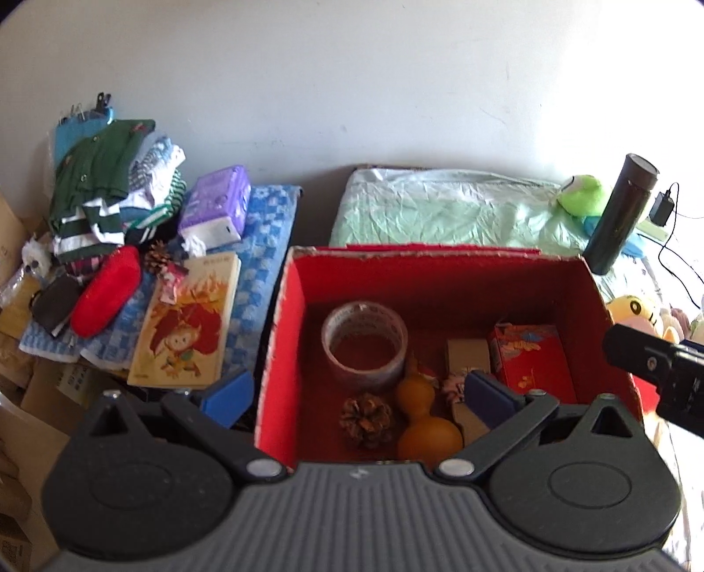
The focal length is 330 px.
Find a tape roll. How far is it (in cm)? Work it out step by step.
Position in the image: (355, 318)
Endpoints: (356, 388), (370, 302)
Size in the image = sqrt((370 - 356)**2 + (388 - 302)**2) = 87 px
True size ~ 8.8 cm
Depth = focal length * true size / size in the image = 330 * 8.8 / 87 = 33.4 cm
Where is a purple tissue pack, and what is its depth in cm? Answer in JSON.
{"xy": [214, 215], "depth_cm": 45.8}
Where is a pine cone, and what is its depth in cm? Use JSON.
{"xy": [368, 416], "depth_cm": 28.2}
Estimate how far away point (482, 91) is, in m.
0.487
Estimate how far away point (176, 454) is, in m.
0.058
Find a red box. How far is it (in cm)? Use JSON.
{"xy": [529, 358], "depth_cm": 30.5}
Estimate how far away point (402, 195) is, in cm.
54.9
